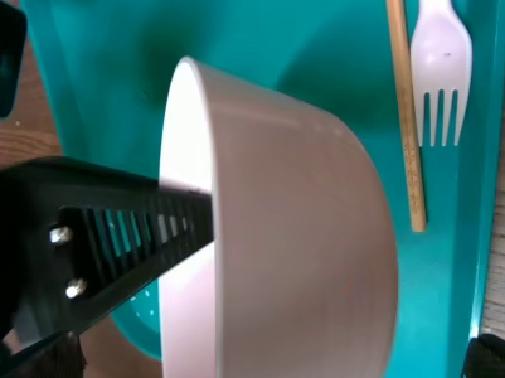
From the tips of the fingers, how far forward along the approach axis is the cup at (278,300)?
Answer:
The cup at (278,300): 0.01 metres.
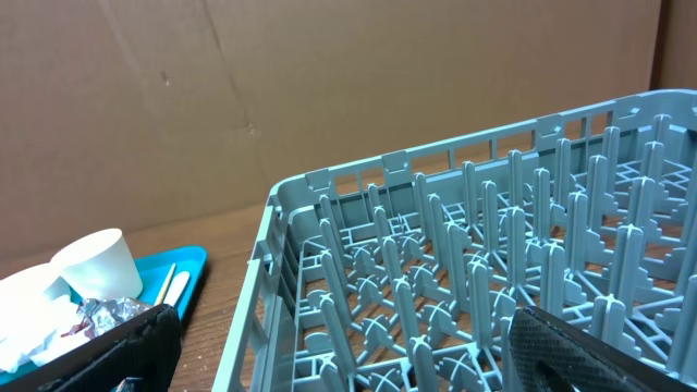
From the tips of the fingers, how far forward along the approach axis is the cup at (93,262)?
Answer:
The cup at (93,262): 0.25 metres.
